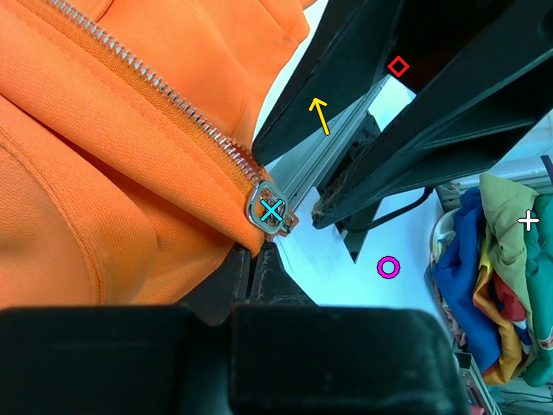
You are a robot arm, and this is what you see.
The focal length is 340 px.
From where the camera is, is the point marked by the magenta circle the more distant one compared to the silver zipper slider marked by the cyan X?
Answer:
yes
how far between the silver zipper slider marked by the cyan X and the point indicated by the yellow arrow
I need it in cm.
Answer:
A straight line from the silver zipper slider marked by the cyan X to the point indicated by the yellow arrow would be 4.5 centimetres long.
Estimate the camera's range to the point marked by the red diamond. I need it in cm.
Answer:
In camera coordinates, the point marked by the red diamond has a depth of 14.6 centimetres.
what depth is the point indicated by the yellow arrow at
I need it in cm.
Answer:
The distance between the lens and the point indicated by the yellow arrow is 12.1 centimetres.
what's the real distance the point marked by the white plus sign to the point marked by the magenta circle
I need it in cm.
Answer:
From the point marked by the white plus sign to the point marked by the magenta circle it is 27.2 centimetres.
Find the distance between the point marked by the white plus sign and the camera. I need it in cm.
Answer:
Looking through the camera, the point marked by the white plus sign is about 56.5 centimetres away.
